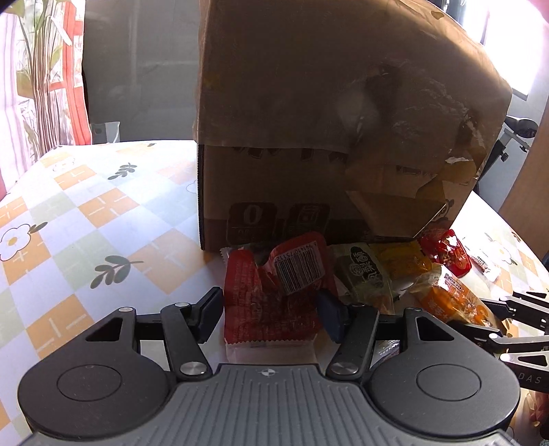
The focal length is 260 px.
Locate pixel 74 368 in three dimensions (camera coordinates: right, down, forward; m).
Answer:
(-0.055, 0.038, 0.049)

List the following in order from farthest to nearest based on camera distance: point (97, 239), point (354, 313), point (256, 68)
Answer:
point (97, 239) > point (256, 68) > point (354, 313)

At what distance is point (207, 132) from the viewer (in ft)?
0.462

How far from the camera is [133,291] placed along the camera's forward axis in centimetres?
16.9

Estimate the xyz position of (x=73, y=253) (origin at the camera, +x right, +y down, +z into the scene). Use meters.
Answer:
(-0.174, 0.018, 0.180)

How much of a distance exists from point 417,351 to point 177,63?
4.613 ft

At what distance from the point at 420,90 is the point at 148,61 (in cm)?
131.6

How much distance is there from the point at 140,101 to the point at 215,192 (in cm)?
129.0

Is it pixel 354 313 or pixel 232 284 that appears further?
pixel 232 284

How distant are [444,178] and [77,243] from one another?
34.4 cm

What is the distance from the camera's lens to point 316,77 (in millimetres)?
127

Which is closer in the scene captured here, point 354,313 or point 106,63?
point 354,313

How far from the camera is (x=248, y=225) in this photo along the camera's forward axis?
0.634 ft

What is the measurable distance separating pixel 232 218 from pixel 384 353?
146 mm

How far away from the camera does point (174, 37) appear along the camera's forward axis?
36.46 inches

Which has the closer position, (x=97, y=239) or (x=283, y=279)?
(x=283, y=279)

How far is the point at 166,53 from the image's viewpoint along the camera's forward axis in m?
0.968

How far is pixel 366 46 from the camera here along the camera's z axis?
0.115 m

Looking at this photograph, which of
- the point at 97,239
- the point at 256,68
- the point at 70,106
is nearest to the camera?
the point at 256,68

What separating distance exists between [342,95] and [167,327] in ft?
0.501

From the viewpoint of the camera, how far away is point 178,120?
1246 millimetres

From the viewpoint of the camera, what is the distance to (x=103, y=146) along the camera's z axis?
34.7cm

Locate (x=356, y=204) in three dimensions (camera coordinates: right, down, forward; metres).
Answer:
(0.057, -0.019, 0.160)
